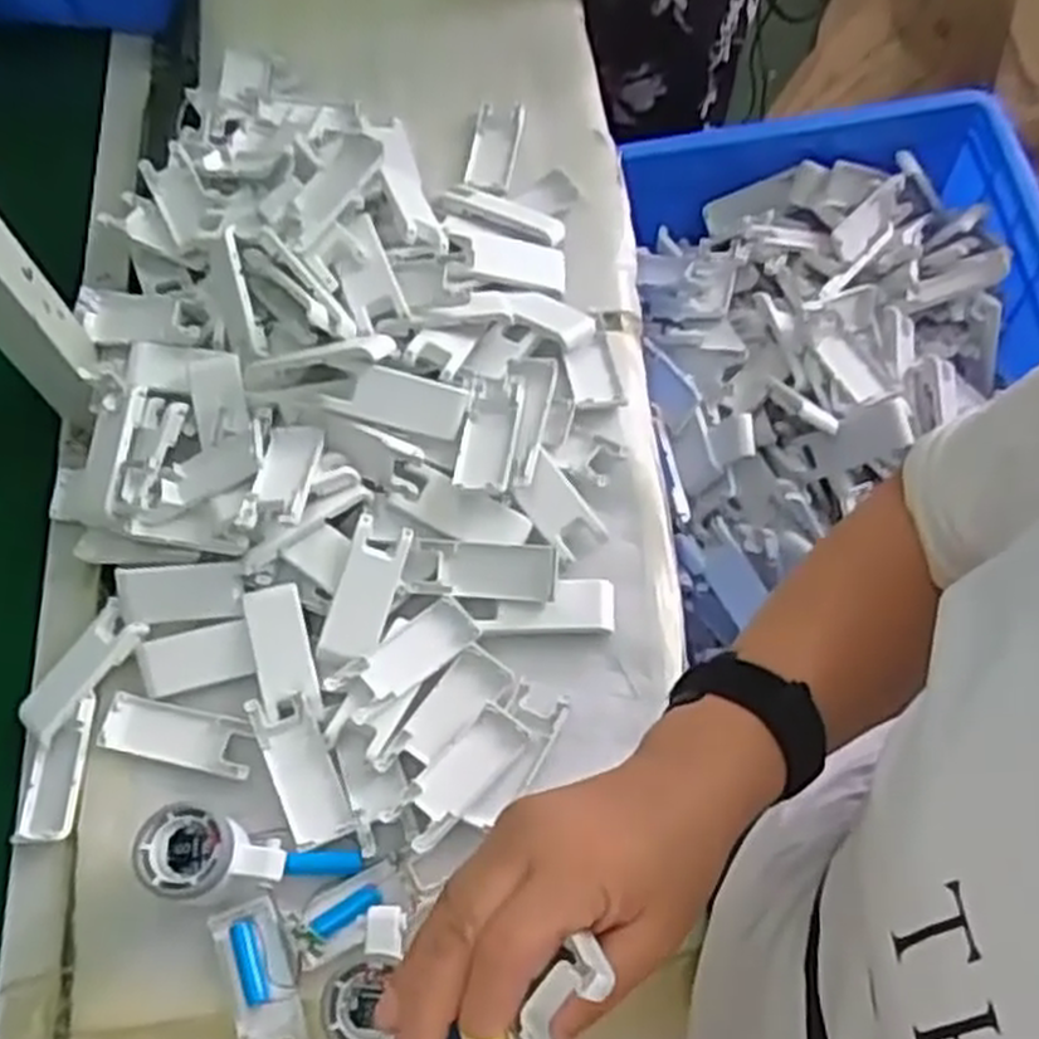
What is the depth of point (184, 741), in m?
0.683
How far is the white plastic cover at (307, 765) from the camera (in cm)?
66.3
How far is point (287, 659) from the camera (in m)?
0.682
